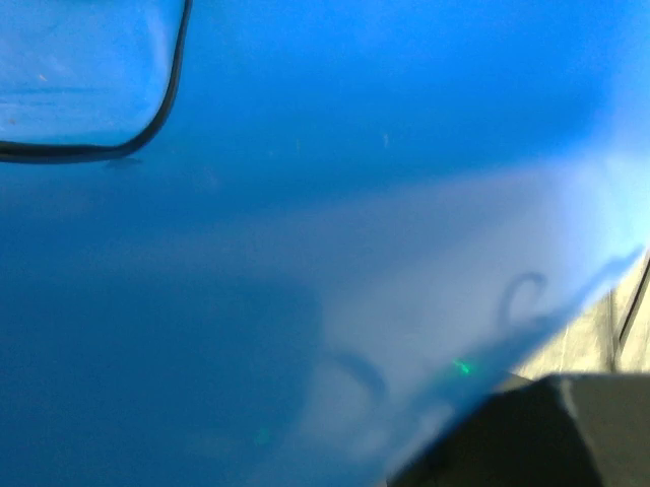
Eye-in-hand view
Input: Estimate the real-world distance between the point at (266, 228) and the point at (486, 135). In m, please. A rough figure will do. Use a full sentence.
Output: The distance of the point at (266, 228) from the point at (486, 135) is about 0.18 m.
Input: Estimate the real-world distance between the point at (178, 256) and the point at (373, 189). In m, please. A rough figure will do. Use a full sentence.
Output: The distance of the point at (178, 256) from the point at (373, 189) is about 0.11 m.
Input: Estimate the real-world distance between the point at (288, 185) and the point at (356, 328). In m, please. A rough figure will do. Use a full sentence.
Output: The distance of the point at (288, 185) from the point at (356, 328) is about 0.08 m.
Input: How big is the depth gap between the point at (486, 135) and the point at (266, 228)? In m, please. A rough figure will do. Use a full sentence.
Output: The point at (486, 135) is more remote from the camera than the point at (266, 228) by 0.10 m.
Input: Find how much deeper the point at (373, 189) is than the point at (288, 185) in this image. In m, please. A rough figure will do. Use a full sentence.
Output: Subtracting the depth of the point at (288, 185) from that of the point at (373, 189) gives 0.03 m.
